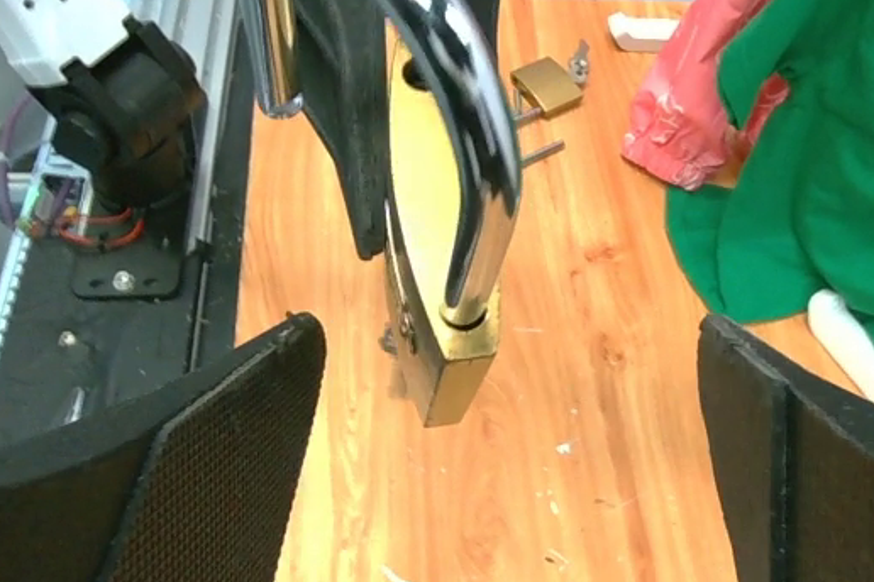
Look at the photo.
> Is the brass padlock near x=429, y=305 left or right of the robot hand?
left
